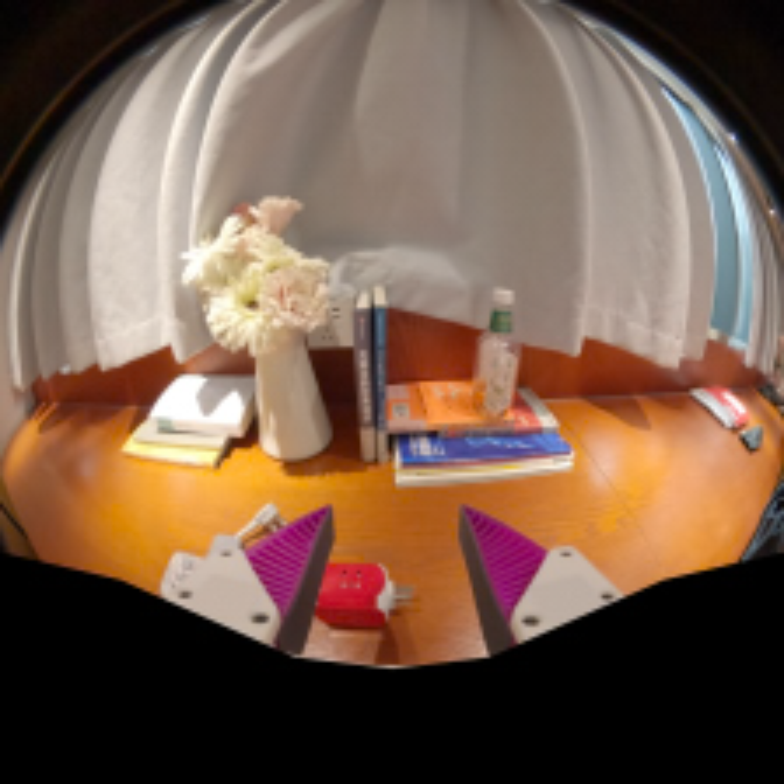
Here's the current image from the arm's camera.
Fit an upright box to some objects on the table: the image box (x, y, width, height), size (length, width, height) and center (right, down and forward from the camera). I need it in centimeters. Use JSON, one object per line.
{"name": "red power adapter", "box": [315, 564, 98, 66], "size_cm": [8.0, 4.9, 6.6], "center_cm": [-2.5, 19.8, 23.7]}

